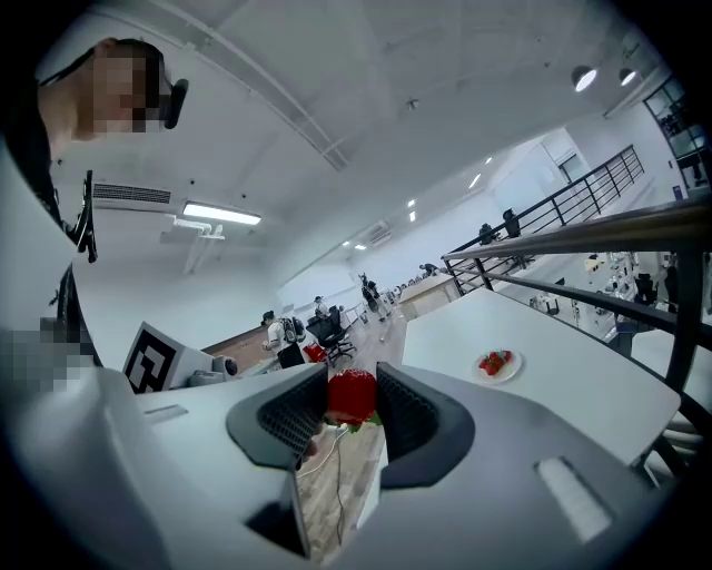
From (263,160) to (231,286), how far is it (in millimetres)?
2457

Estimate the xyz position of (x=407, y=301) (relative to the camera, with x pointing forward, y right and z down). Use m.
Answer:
(2.197, 0.717, 0.264)

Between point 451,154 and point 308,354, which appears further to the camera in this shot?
point 308,354

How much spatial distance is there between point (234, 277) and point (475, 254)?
159.37 inches

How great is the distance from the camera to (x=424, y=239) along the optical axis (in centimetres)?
517.8

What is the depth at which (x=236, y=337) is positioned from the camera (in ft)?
8.91

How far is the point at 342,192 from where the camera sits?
301.1cm

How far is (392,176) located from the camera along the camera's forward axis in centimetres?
268.9

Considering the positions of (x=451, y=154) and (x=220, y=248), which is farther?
(x=220, y=248)

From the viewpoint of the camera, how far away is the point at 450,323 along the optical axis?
83.4 cm

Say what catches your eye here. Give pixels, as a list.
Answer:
- red strawberry (350, 396)

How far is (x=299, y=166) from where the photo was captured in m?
2.44

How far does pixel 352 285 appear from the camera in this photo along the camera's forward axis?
6.36 meters

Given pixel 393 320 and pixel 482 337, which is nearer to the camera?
pixel 482 337

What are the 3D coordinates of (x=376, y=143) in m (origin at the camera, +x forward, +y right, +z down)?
(2.593, 0.409, -2.582)

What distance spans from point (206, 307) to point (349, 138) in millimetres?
3961

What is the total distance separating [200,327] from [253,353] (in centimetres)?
110.7

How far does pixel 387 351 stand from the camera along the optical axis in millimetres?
2854
